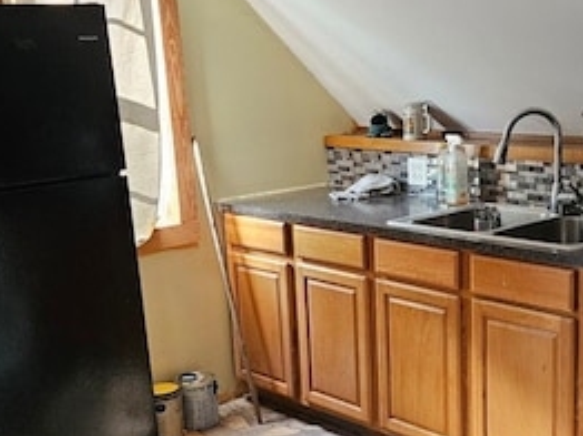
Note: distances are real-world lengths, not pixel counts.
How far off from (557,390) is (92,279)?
1.47m

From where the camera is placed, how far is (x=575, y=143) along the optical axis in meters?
3.36

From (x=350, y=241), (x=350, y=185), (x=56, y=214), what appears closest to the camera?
(x=56, y=214)

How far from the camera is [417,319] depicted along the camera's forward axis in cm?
324

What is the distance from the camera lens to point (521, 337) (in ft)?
9.48

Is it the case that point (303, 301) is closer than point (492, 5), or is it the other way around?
point (492, 5)

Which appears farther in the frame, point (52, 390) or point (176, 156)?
point (176, 156)

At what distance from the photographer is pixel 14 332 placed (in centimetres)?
277

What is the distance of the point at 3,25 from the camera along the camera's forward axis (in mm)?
2678

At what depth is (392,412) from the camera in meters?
3.41

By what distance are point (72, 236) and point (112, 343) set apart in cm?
36

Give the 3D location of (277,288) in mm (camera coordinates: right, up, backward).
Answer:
(-54, -287, -3814)

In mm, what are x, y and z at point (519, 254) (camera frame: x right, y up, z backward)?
(710, -113, -2849)

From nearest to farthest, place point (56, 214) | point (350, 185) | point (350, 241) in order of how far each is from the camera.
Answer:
point (56, 214) < point (350, 241) < point (350, 185)

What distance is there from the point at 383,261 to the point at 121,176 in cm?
96

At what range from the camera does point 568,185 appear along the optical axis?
10.9ft

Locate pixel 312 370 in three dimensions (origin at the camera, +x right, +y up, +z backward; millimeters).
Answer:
(87, -612, -3731)

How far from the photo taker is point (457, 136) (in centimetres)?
372

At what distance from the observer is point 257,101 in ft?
13.5

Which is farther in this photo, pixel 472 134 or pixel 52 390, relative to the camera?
pixel 472 134

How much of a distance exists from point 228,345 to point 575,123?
178 cm

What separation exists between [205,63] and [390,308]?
134 cm

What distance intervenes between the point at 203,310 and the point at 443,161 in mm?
1222
